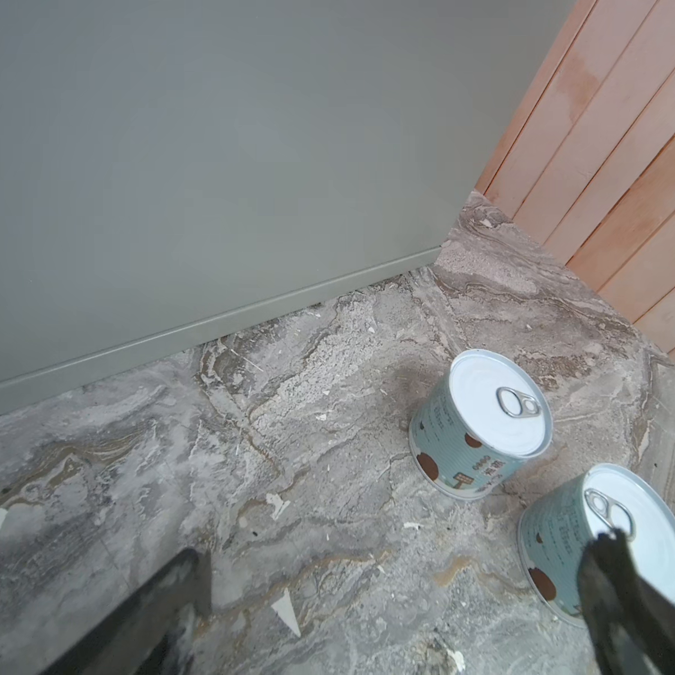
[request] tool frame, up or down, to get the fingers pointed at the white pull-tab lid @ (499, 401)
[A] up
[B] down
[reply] [B] down
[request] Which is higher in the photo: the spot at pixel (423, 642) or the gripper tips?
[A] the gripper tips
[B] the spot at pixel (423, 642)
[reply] [A] the gripper tips
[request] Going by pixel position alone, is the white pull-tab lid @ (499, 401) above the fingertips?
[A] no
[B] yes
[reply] [B] yes
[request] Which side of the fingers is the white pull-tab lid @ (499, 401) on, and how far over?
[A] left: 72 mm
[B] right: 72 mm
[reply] [B] right: 72 mm
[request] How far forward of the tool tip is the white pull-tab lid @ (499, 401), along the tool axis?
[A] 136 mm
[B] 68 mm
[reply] [A] 136 mm
